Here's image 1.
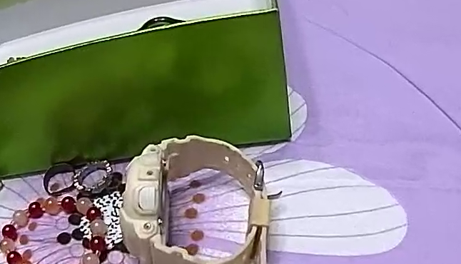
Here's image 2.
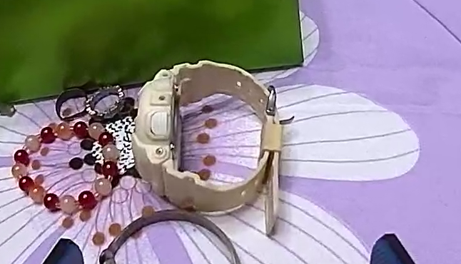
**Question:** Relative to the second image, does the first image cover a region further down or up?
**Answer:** Up.

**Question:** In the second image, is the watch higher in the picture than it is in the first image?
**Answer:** Yes.

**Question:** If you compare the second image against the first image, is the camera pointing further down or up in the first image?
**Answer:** Up.

